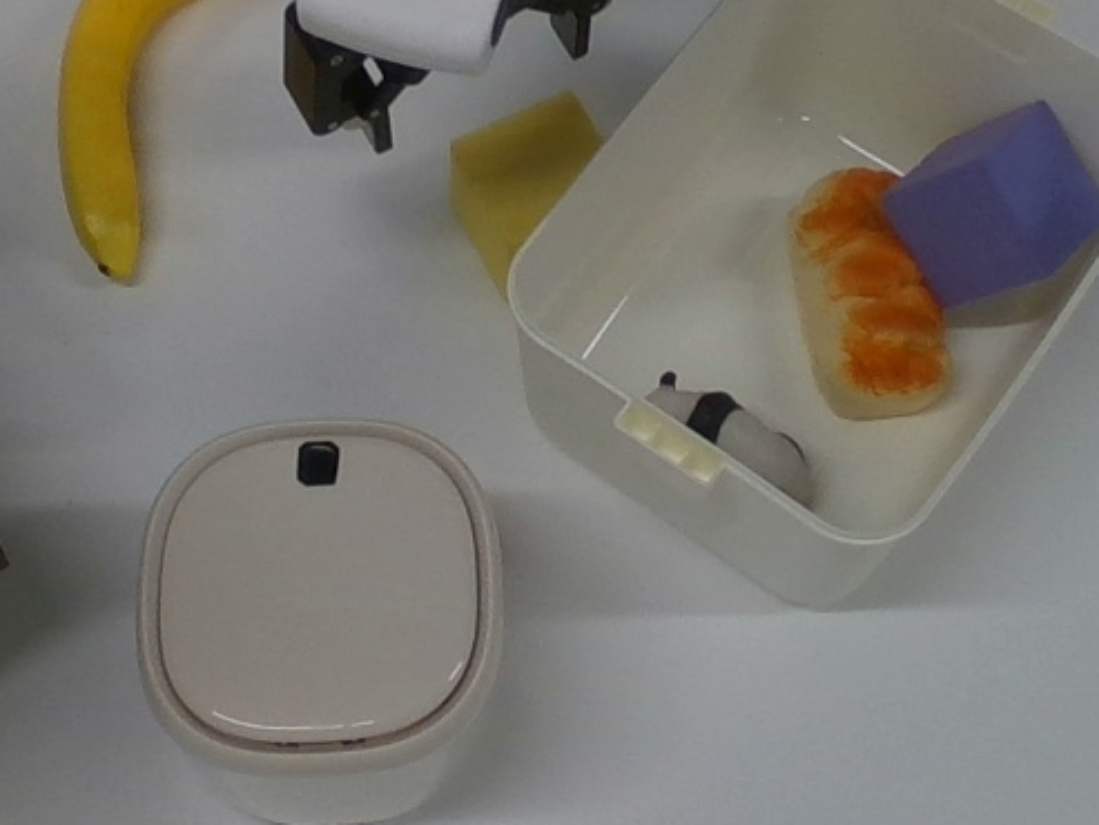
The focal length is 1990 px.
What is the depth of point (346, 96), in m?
0.767
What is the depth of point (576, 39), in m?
0.818
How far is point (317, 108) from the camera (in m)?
0.749
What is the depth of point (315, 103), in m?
0.749
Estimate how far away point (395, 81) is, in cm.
75.6
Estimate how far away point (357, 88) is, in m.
0.771
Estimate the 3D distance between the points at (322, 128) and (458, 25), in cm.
16.0
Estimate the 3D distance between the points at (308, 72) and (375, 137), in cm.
7.1
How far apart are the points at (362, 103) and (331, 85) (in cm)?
3.3
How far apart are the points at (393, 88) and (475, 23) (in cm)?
15.5
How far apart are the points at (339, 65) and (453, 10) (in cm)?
12.1
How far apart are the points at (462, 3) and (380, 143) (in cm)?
19.7
